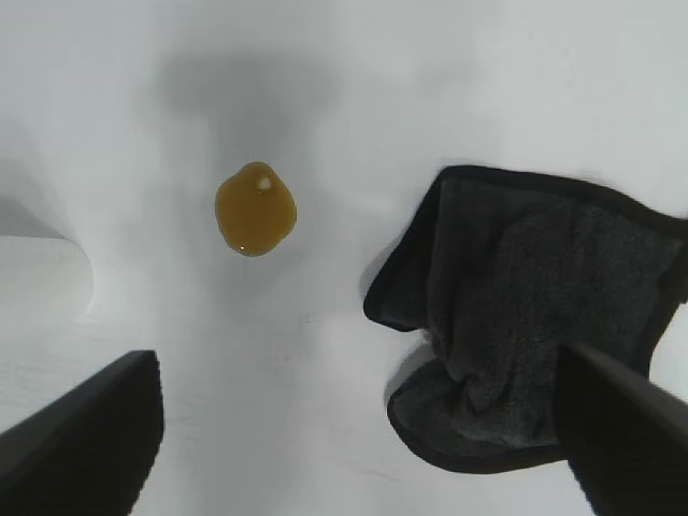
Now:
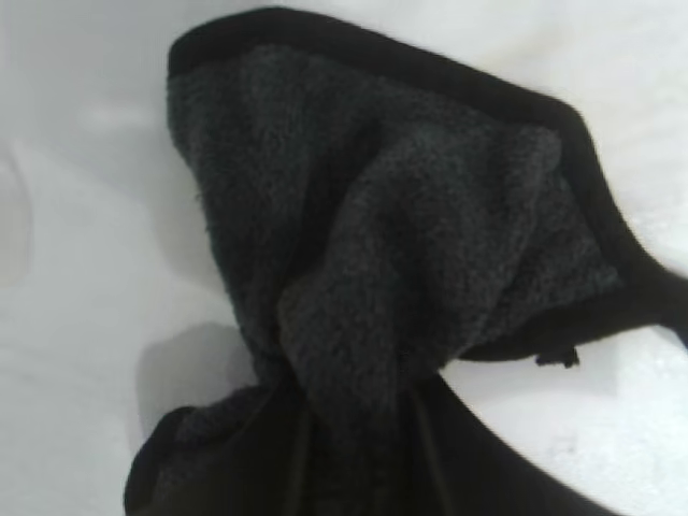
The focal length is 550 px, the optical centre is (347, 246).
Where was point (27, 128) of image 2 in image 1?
[69, 228]
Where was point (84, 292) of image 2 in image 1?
[97, 291]
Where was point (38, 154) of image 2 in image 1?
[74, 237]
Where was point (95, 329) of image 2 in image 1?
[103, 306]
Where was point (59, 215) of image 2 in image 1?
[84, 260]
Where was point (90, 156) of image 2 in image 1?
[92, 233]
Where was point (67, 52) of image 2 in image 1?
[78, 195]
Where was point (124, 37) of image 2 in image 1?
[96, 184]
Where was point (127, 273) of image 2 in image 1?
[111, 279]
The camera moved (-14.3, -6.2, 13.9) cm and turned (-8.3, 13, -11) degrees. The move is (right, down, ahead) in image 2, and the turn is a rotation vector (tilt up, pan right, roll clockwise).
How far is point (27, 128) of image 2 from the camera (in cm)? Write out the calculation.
In image 1: (69, 228)
Lens distortion: small
Corrected for the turn = (69, 228) rotated by (8.3, -13, 11) degrees = (-102, 61)
Parallax in x = -102 - 27 = -129 px
Pixels from centre = -102 - 347 = -449 px
Depth = (focal length * move right - pixels from centre * move ahead) / parallax = (550 * (-14.3) - (-449) * 13.9) / (-129) = (-7865 - (-6241.1)) / (-129) = -1623.9 / (-129) = 12.6 cm
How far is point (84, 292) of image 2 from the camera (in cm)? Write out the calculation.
In image 1: (97, 291)
Lens distortion: small
Corrected for the turn = (97, 291) rotated by (8.3, -13, 11) degrees = (-72, 143)
Parallax in x = -72 - 84 = -156 px
Pixels from centre = -72 - 347 = -419 px
Depth = (focal length * move right - pixels from centre * move ahead) / parallax = (550 * (-14.3) - (-419) * 13.9) / (-156) = (-7865 - (-5824.1)) / (-156) = -2040.9 / (-156) = 13.1 cm
